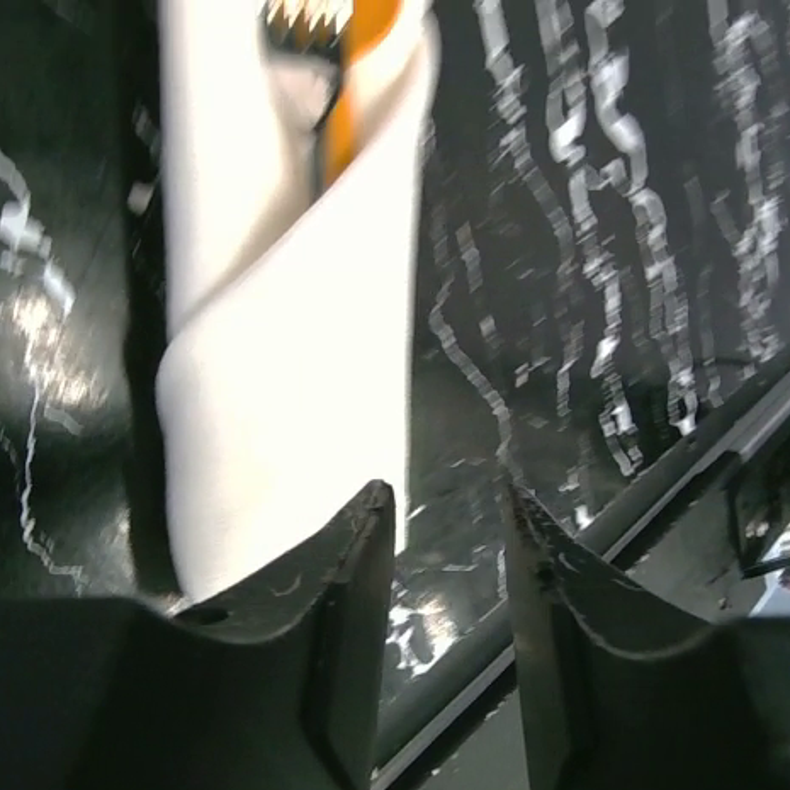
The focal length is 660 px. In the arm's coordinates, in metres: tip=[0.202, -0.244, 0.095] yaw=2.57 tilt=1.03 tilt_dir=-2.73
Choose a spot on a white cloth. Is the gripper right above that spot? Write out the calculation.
White cloth: at (282, 381)
Spot straight below the gripper: (323, 469)
Offset right in the image ≈ -0.013 m
Offset up in the image ≈ 0.025 m
Image right, in the arm's axes = (cos(yaw), sin(yaw)) = (cos(2.57), sin(2.57)) = (-0.841, 0.541)
Image up, in the arm's axes = (-sin(yaw), cos(yaw)) = (-0.541, -0.841)
Move = offset right × image right + offset up × image up = -0.013 × (-0.841, 0.541) + 0.025 × (-0.541, -0.841) = (-0.003, -0.028) m
Goal = tip + move = (0.202, -0.244) + (-0.003, -0.028) = (0.199, -0.272) m
Distance to move = √((-0.003)² + (-0.028)²) = 0.028 m
Lined up (within 0.02 m)? 0.028 ≥ 0.02, so no
